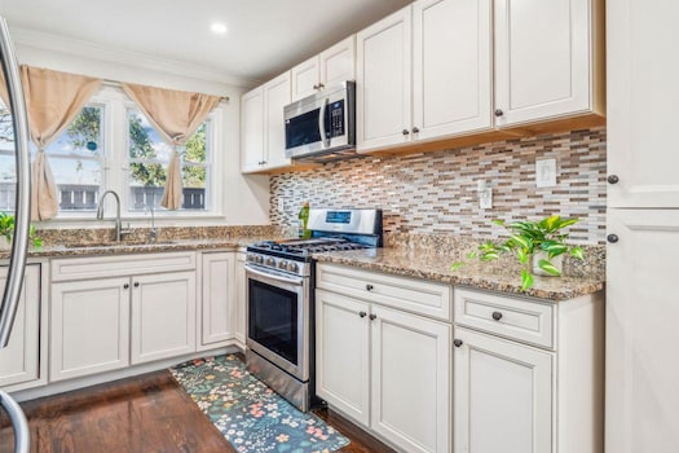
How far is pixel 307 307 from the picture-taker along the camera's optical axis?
7.89 ft

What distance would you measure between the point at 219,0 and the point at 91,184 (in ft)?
5.88

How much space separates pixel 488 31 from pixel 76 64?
2.94m

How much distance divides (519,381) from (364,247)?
1.41 metres

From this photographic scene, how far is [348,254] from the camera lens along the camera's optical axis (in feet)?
7.86

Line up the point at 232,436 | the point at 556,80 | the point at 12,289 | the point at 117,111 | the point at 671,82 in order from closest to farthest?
the point at 12,289, the point at 671,82, the point at 556,80, the point at 232,436, the point at 117,111

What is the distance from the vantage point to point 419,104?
2153 millimetres

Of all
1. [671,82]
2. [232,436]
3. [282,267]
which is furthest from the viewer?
[282,267]

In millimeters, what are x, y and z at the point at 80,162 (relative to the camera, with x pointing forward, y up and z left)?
(3199, 500, 2021)

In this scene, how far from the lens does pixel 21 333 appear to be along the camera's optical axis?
247 centimetres

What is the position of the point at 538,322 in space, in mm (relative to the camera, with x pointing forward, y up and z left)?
(1407, -321, -663)

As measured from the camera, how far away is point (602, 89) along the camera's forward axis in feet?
5.08

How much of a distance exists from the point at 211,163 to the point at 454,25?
258 centimetres

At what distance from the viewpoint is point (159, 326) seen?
2985 millimetres

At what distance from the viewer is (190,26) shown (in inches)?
110

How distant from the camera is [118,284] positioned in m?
2.80

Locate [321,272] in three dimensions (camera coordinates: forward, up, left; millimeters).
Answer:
(2388, -263, 106)

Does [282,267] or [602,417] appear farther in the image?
[282,267]

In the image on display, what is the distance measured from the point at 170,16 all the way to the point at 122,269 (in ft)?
5.58

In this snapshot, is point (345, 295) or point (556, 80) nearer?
point (556, 80)

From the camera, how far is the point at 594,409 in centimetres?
150

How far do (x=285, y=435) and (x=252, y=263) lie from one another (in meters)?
1.18

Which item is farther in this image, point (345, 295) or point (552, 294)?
point (345, 295)
